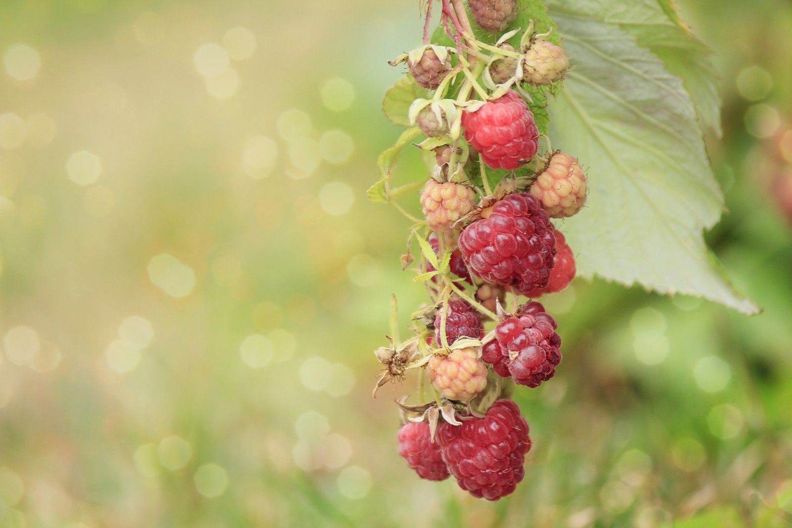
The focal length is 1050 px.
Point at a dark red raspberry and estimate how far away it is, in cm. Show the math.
Location: (511, 243)
Endpoints: (465, 262), (552, 226)
Apparent span = sqrt((552 - 465)^2 + (262 - 226)^2) = 94 px
True span ≈ 1.9 cm
Depth = focal length * true span / apparent span = 1050 * 1.9 / 94 = 21.2 cm
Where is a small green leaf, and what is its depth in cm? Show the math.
Location: (395, 152)
Endpoints: (380, 173), (414, 127)
Apparent span = sqrt((414 - 380)^2 + (173 - 127)^2) = 57 px
True span ≈ 1.2 cm
Depth = focal length * true span / apparent span = 1050 * 1.2 / 57 = 22.1 cm
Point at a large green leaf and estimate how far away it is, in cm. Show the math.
Location: (635, 165)
Endpoints: (557, 3), (678, 291)
Apparent span = sqrt((678 - 557)^2 + (291 - 3)^2) = 312 px
True span ≈ 7.7 cm
Depth = focal length * true span / apparent span = 1050 * 7.7 / 312 = 25.9 cm
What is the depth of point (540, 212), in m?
0.218
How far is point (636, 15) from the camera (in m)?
0.245
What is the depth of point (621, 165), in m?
0.262
